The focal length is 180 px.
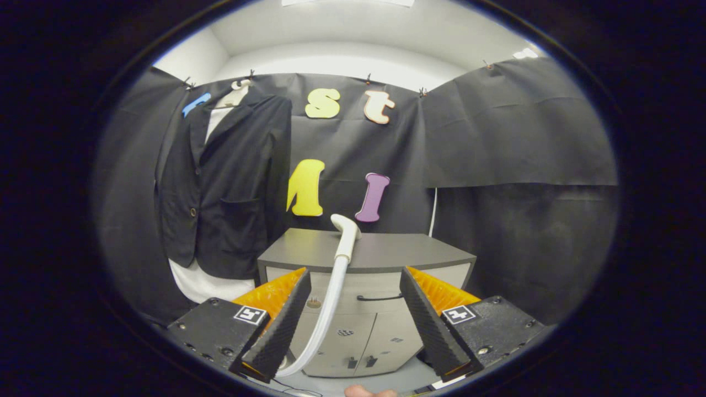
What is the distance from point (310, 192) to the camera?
860 mm

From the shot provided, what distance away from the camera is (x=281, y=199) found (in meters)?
0.468

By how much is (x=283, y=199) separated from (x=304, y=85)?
2.965ft

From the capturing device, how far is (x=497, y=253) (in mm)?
550

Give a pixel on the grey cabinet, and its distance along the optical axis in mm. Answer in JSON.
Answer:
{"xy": [364, 330], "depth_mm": 349}

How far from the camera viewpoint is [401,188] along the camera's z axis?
3.384 feet

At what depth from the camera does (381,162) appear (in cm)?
98.0

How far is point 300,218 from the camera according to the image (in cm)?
86.9

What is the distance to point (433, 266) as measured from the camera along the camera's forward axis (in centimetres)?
36.1

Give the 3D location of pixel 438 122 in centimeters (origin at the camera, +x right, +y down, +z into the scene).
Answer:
(47.1, -53.1, 87.0)

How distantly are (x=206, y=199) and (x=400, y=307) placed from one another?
58.7cm

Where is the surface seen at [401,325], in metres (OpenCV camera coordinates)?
(0.121, 0.398, 0.367)

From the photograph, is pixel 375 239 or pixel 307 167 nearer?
pixel 375 239

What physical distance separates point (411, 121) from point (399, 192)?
21.80 inches

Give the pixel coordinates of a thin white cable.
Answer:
[433, 212]

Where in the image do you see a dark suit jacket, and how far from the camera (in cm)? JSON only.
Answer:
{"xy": [226, 182], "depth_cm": 35.7}

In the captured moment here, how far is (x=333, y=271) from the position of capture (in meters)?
0.302

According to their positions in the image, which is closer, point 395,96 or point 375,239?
point 375,239

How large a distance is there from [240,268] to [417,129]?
3.935 feet

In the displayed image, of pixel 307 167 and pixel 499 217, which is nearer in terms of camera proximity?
pixel 499 217
